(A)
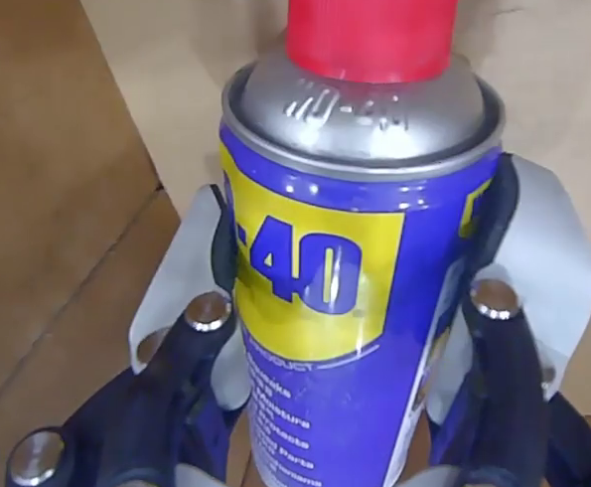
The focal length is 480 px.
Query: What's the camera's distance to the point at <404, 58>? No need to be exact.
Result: Approximately 3 in.
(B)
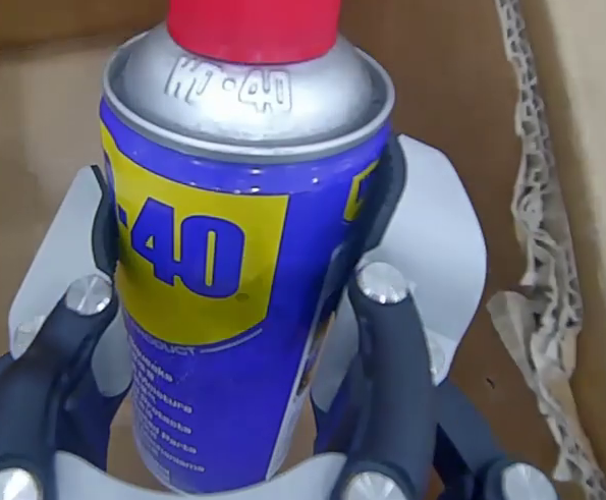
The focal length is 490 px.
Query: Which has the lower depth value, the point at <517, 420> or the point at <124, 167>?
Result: The point at <124, 167>.
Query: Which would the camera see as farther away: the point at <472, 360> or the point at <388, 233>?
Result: The point at <472, 360>.
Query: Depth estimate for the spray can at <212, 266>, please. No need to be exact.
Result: Approximately 4 in.
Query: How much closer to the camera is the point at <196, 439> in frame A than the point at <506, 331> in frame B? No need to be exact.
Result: 2 in.
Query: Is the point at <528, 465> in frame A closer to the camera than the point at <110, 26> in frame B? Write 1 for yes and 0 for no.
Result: 1
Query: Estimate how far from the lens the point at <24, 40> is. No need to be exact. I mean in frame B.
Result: Approximately 9 in.
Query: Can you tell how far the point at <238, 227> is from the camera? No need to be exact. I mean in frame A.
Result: Approximately 4 in.
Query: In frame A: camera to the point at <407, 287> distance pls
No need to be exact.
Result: Approximately 4 in.
